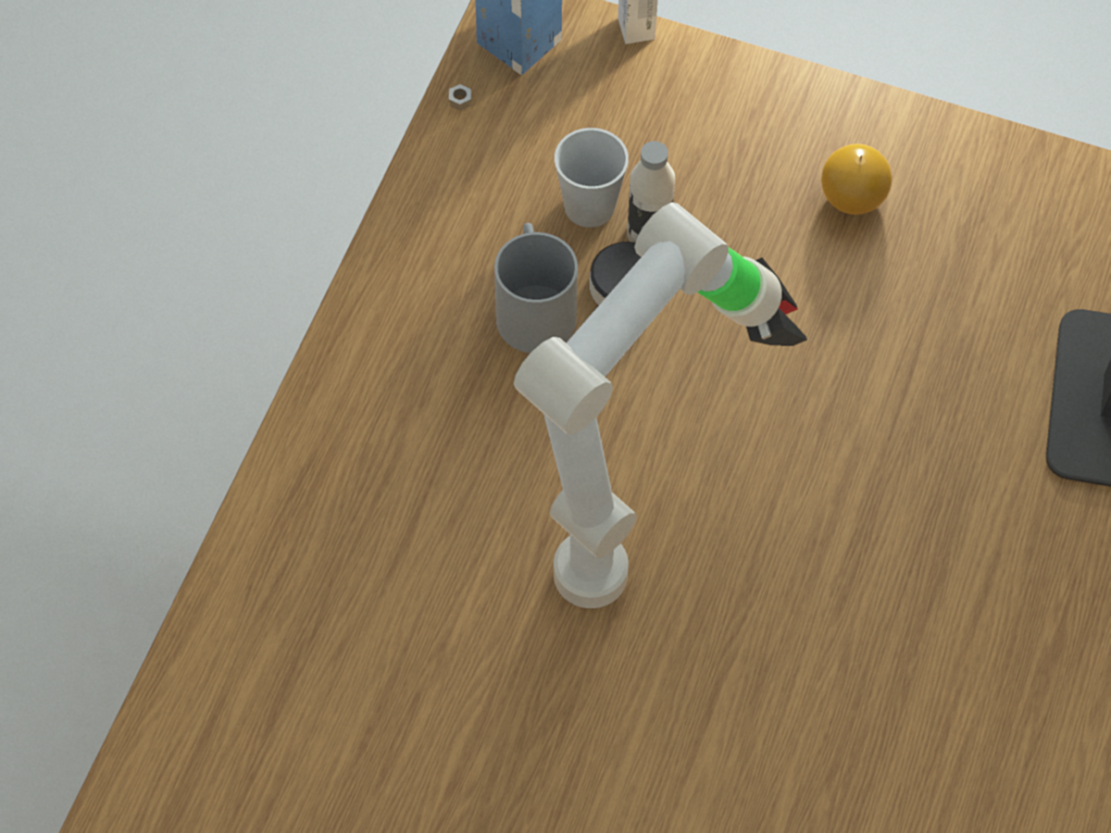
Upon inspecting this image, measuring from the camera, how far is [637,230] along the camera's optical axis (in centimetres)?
274.5

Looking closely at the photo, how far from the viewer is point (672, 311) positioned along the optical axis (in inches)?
107.71

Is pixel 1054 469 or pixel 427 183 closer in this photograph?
pixel 1054 469

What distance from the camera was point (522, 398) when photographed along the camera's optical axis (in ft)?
8.789

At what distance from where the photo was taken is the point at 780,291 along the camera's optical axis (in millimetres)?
2411

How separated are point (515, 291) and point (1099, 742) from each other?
0.819 m

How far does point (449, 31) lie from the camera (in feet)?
12.215

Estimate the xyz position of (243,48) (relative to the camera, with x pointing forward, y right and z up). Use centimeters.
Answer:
(370.4, -48.2, 56.8)

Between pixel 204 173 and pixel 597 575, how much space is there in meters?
1.323

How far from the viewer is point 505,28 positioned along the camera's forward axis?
2.844 meters

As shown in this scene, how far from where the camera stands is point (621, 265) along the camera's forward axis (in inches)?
107.26

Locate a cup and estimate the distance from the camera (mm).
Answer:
[591,174], 2799 mm

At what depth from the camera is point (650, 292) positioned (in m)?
2.204

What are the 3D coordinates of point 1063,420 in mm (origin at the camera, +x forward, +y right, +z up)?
(2658, 563, -5)

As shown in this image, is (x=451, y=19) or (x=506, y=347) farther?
(x=451, y=19)

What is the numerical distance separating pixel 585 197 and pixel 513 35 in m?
0.251

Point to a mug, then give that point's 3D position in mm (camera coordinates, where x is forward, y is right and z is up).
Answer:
(535, 290), at (2744, -23, 145)

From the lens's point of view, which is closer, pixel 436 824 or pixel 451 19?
pixel 436 824

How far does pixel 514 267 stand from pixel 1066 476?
65.3 centimetres
